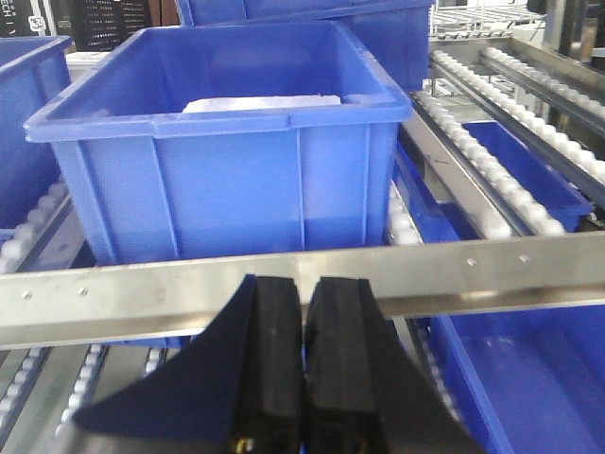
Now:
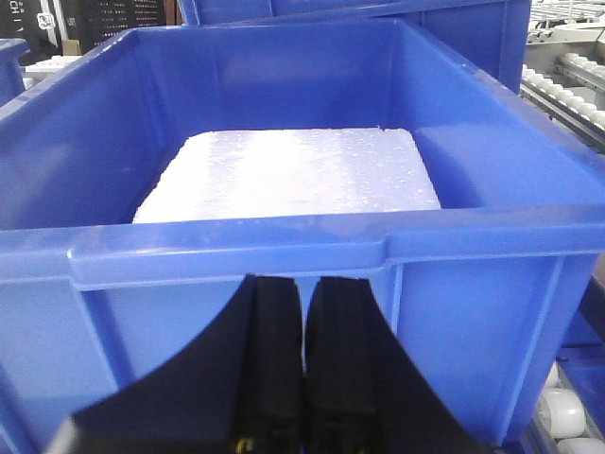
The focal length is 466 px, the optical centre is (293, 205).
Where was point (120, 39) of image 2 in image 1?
[139, 35]
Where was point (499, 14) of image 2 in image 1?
[405, 17]
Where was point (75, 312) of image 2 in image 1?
[149, 158]
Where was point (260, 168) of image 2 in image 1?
hidden
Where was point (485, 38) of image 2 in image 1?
[397, 34]
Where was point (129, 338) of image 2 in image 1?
[174, 174]
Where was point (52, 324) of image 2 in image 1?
[138, 166]
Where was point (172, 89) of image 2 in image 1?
[174, 72]
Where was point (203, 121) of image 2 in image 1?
[198, 92]
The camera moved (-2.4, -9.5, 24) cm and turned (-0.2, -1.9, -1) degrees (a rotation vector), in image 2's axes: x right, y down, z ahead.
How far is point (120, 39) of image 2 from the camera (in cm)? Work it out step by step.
Same point in image 1: (139, 35)
Lens distortion: small
Corrected for the turn = (139, 35) rotated by (0.2, 1.9, 1) degrees = (159, 32)
Parallax in x = 159 - 120 = 39 px
Pixels from centre = 159 - 293 = -134 px
Depth = (focal length × move right - pixels from centre × move ahead) / parallax = (466 × (-2.4) - (-134) × 24) / 39 = (-1118.4 - (-3216)) / 39 = 2097.6 / 39 = 53.8 cm
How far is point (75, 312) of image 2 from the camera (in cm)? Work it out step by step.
Same point in image 1: (149, 158)
Lens distortion: small
Corrected for the turn = (149, 158) rotated by (0.2, 1.9, 1) degrees = (167, 154)
Parallax in y = 154 - 312 = -158 px
Pixels from centre = 154 - 205 = -51 px
Depth = (focal length × move down - pixels from centre × move ahead) / parallax = (466 × (-9.5) - (-51) × 24) / (-158) = (-4427 - (-1224)) / (-158) = -3203 / (-158) = 20.3 cm
